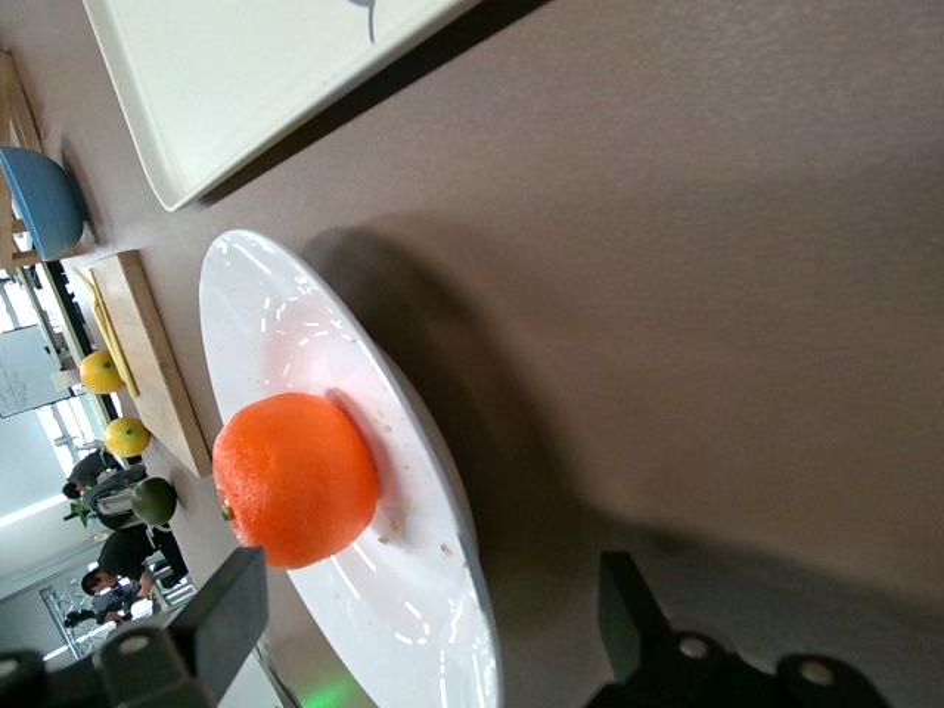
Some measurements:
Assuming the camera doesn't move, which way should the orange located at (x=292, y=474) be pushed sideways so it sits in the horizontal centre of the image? right
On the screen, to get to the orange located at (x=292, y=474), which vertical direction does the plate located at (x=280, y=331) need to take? down
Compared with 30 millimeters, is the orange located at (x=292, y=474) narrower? no
